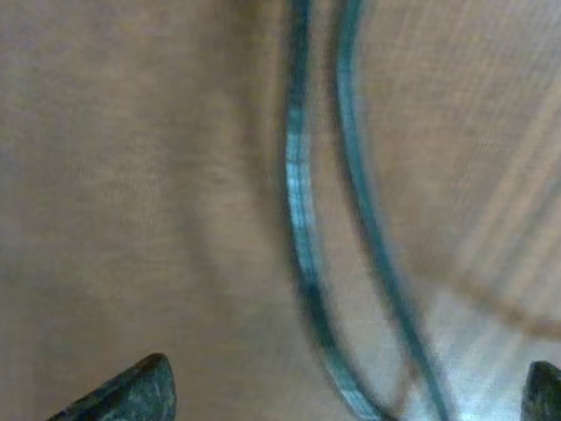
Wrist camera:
Query: Tell me the distance from the viewpoint to the spot at column 293, row 328. Report lengths in cm.
Result: 16.8
Query: Need depth of the spot at column 213, row 119 from the camera. Report lengths in cm.
Result: 14.0
Query: What distance is there between the spot at column 416, row 270 and the spot at column 293, row 328, in cm?
Result: 4.8
